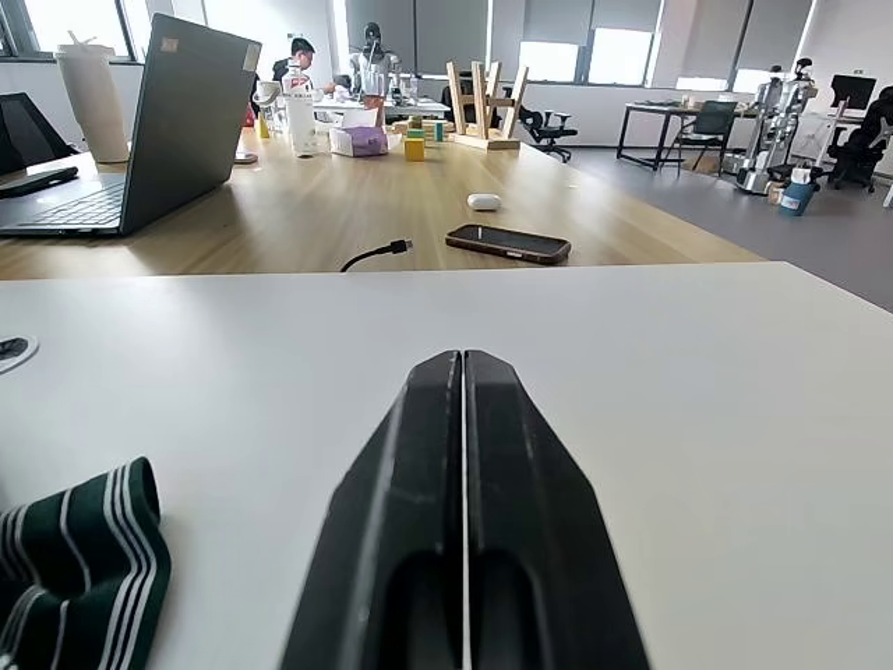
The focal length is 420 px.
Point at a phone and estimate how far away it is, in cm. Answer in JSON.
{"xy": [509, 246], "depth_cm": 51.8}
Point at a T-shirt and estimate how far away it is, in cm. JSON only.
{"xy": [70, 559], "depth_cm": 15.1}
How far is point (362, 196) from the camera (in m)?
0.76
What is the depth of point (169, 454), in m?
0.21
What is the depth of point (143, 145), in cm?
47.4
